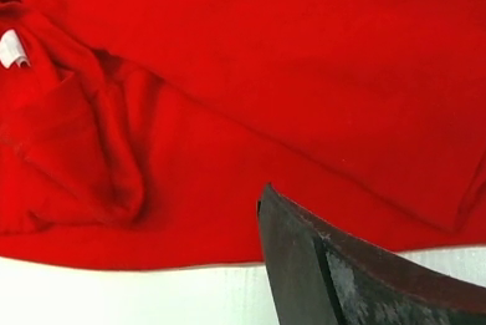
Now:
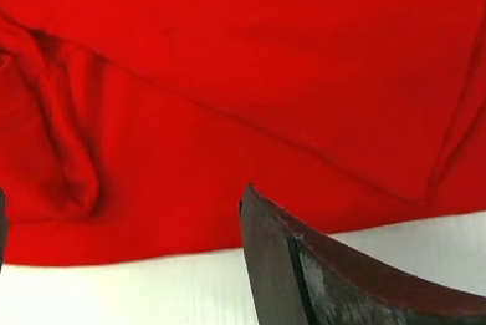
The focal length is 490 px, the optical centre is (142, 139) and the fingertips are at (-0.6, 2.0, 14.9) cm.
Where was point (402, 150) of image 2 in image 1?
[435, 180]
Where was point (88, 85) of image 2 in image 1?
[144, 102]
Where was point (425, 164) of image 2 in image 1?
[457, 195]
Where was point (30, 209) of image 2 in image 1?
[80, 210]
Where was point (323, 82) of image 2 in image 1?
[364, 116]
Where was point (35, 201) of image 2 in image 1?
[86, 202]
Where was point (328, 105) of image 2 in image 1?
[368, 136]
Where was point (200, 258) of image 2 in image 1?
[237, 270]
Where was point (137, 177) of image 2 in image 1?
[182, 189]
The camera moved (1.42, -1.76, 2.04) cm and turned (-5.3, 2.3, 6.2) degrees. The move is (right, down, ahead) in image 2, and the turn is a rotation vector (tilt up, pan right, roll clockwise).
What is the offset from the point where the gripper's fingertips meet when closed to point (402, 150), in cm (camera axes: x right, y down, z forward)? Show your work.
In image 1: (435, 180)
Lens distortion: small
With the camera's turn undone = (435, 180) rotated by (5.3, -2.3, -6.2) degrees = (409, 104)
Disparity in y = 104 − 150 = -46 px
Pixels from centre = 104 − 139 = -35 px
Depth = (focal length × move down − pixels from centre × move ahead) / disparity = (490 × (-1.76) − (-35) × 2.04) / (-46) = (-862.4 − (-71.4)) / (-46) = -791 / (-46) = 17.2 cm
Right of the camera = (x − centre x) × depth / focal length = (402 − 142) × 17.2 / 490 = 9.1 cm
Down from the camera = (y − centre y) × depth / focal length = (150 − 139) × 17.2 / 490 = 0.4 cm
Offset = (right, down, depth) − fingertips = (9.1, 0.4, 17.2) − (-0.6, 2.0, 14.9) = (9.7, -1.6, 2.3) cm
Is that point where the fingertips would close? no
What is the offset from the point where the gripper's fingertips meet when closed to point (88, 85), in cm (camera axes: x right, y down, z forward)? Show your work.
In image 1: (144, 102)
Lens distortion: small
With the camera's turn undone = (144, 102) rotated by (5.3, -2.3, -6.2) degrees = (118, 57)
Disparity in x = 118 − 88 = 30 px
Pixels from centre = 118 − 142 = -24 px
Depth = (focal length × move right − pixels from centre × move ahead) / disparity = (490 × 1.42 − (-24) × 2.04) / 30 = (695.8 − (-48.96)) / 30 = 744.76 / 30 = 24.8 cm
Right of the camera = (x − centre x) × depth / focal length = (88 − 142) × 24.8 / 490 = -2.7 cm
Down from the camera = (y − centre y) × depth / focal length = (85 − 139) × 24.8 / 490 = -2.7 cm
Offset = (right, down, depth) − fingertips = (-2.7, -2.7, 24.8) − (-0.6, 2.0, 14.9) = (-2.1, -4.7, 9.9) cm
Is that point where the fingertips would close? no
